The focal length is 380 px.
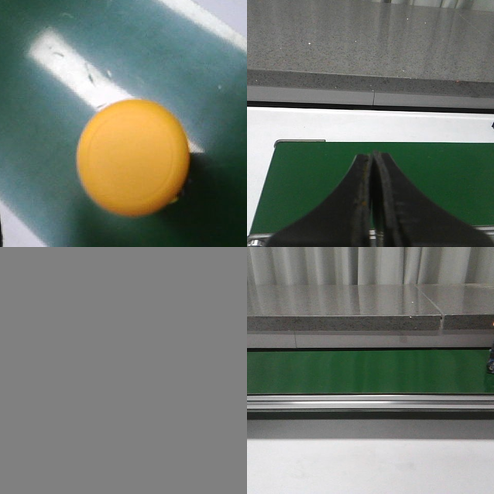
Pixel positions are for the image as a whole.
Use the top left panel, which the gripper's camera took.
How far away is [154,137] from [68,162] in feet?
0.30

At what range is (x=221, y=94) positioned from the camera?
0.20m

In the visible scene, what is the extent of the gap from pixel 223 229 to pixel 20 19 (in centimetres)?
15.9

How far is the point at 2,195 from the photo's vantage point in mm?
209

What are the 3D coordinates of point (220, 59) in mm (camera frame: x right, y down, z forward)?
(51, -34, 200)

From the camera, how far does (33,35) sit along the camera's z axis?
217 millimetres

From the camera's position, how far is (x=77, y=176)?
20.5 cm

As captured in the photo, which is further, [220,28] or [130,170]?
[220,28]

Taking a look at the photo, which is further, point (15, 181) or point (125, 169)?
point (15, 181)

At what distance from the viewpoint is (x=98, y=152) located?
126 mm

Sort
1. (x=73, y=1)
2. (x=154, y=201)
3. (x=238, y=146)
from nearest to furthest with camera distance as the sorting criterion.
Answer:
(x=154, y=201)
(x=238, y=146)
(x=73, y=1)

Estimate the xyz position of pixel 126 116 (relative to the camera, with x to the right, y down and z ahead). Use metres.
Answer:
(0.001, -0.002, 0.128)

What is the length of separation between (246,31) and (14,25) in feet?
0.53

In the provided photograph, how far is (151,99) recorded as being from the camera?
7.99 inches

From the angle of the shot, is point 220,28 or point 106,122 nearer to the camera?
point 106,122

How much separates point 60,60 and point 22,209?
83 mm

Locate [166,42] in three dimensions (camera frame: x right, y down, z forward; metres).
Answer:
(0.023, -0.044, 0.205)

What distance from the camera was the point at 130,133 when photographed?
0.410ft

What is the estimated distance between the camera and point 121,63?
208 millimetres

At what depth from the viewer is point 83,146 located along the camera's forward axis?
13.0 centimetres

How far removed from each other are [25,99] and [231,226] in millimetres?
127

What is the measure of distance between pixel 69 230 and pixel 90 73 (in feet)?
0.28

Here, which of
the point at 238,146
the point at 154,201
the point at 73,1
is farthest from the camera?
the point at 73,1
